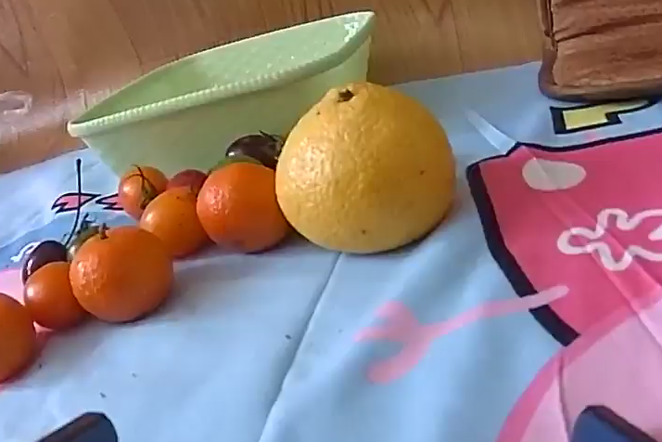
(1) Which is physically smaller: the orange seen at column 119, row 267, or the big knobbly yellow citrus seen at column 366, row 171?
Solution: orange
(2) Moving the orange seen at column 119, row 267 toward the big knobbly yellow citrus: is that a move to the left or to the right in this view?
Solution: right
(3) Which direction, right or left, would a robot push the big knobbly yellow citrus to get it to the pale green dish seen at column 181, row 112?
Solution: left
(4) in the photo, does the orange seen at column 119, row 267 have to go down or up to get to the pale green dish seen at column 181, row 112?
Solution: up
